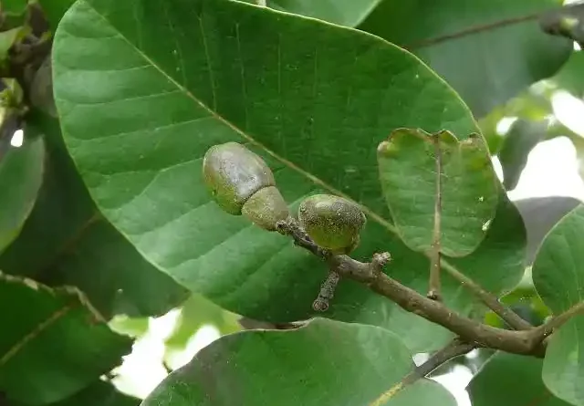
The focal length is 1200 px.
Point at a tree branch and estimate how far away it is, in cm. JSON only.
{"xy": [418, 300], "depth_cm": 40.2}
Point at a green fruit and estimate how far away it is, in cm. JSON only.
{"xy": [244, 184], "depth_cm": 37.8}
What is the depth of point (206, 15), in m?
0.426
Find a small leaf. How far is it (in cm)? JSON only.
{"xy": [453, 183], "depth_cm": 40.9}
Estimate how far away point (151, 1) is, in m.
0.428
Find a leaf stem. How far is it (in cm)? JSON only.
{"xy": [436, 229], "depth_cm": 42.1}
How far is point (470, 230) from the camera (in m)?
0.418
